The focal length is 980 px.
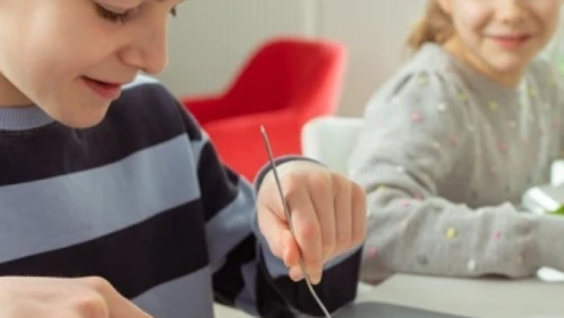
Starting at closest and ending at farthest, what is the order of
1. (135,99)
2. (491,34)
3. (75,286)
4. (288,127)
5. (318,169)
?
(75,286) < (318,169) < (135,99) < (491,34) < (288,127)

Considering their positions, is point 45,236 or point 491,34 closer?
point 45,236

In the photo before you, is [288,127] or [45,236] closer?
[45,236]

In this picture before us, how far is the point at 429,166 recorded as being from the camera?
1498mm

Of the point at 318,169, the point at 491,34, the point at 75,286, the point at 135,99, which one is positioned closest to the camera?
the point at 75,286

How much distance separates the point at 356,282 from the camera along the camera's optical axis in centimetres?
120

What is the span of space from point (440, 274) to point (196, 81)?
382cm

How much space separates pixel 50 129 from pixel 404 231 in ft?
1.54

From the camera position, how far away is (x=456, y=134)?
1.65 metres

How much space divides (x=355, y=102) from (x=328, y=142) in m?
2.80

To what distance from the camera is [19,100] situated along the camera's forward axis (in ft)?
3.57

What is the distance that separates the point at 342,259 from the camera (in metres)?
1.16

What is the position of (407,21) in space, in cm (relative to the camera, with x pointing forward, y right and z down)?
(427, 55, -60)

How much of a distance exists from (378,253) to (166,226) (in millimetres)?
282

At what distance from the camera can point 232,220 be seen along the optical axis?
131cm

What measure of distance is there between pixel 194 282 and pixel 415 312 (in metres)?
0.31

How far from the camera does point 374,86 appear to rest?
4.44 meters

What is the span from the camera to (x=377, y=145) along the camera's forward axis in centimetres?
151

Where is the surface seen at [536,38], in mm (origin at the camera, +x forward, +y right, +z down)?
(1751, 460, -219)

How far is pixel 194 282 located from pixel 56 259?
222mm

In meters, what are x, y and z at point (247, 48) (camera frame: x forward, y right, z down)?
(4.81, -0.17, -0.53)

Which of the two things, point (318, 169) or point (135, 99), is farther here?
point (135, 99)

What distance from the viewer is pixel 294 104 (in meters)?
3.79
